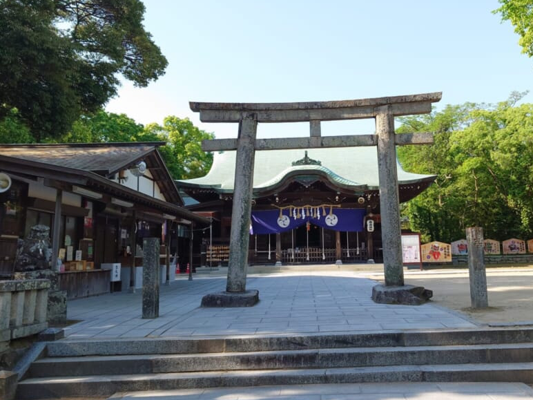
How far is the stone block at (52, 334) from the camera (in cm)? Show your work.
Opposite edges: (38, 335), (64, 335)
Real span ≈ 32.9 cm
Span in pixels = 64 - 38 = 26 px
Focal length ≈ 410 px
Distance = focal length * real span / span in pixels = 410 * 32.9 / 26 = 518.8 cm
